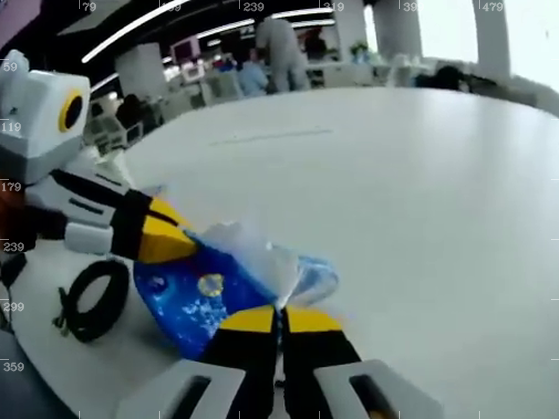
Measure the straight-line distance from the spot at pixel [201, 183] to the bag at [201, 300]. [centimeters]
27 cm
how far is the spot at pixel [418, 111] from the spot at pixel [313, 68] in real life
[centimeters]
275 cm
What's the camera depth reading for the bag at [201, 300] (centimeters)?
14 cm
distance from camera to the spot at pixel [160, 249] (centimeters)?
13 cm
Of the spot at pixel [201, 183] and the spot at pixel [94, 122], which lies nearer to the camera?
the spot at pixel [201, 183]
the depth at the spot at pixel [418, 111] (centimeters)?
53 cm
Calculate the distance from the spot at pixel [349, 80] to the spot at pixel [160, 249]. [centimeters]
323 cm
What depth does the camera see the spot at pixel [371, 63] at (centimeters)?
250 cm
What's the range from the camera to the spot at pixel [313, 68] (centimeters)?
274 cm
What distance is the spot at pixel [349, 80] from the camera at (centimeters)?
267 cm
